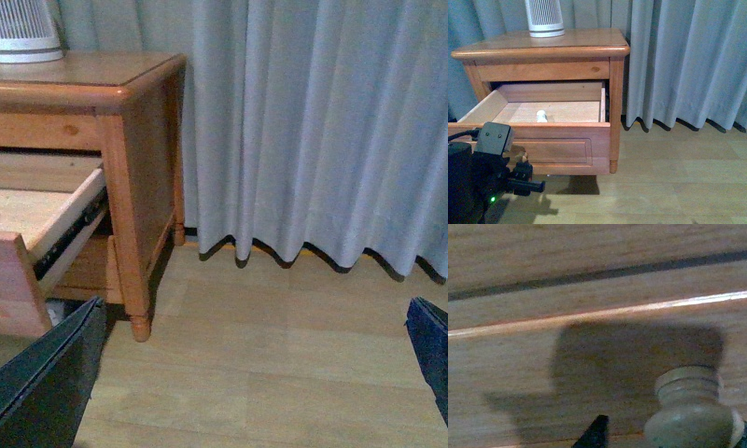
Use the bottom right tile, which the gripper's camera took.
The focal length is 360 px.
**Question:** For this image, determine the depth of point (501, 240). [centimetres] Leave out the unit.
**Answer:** 6.3

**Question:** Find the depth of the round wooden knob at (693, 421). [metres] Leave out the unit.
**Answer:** 0.076

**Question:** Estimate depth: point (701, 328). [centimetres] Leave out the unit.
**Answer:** 7.2

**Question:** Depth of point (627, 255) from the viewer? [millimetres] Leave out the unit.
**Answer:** 63

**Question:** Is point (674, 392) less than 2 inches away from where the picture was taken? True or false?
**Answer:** false

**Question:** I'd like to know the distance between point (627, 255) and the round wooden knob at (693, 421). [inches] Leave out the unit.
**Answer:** 1.5

